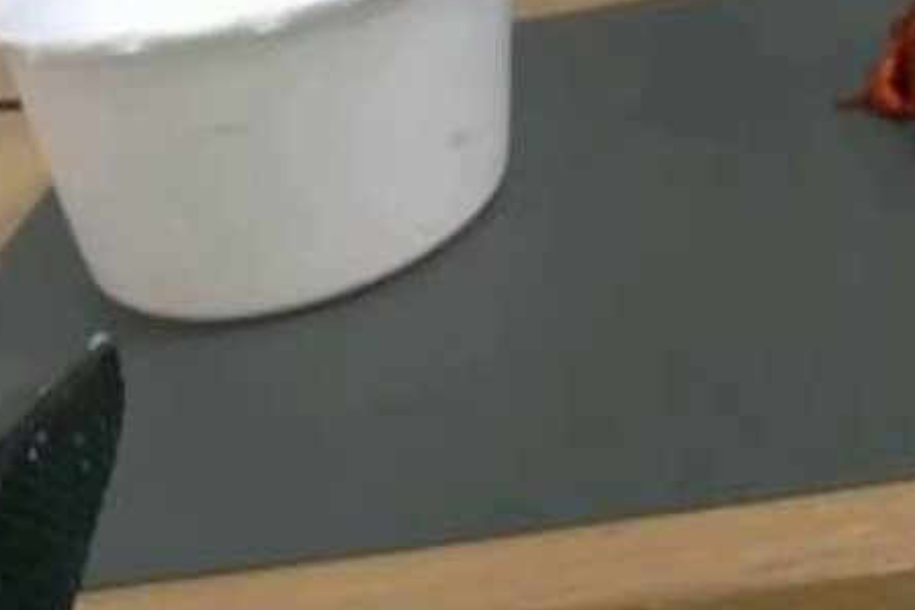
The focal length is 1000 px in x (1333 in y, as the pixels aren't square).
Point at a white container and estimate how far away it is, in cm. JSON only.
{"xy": [263, 78], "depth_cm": 33.3}
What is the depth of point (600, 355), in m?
0.338
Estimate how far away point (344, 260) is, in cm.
37.5
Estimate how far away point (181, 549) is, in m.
0.288
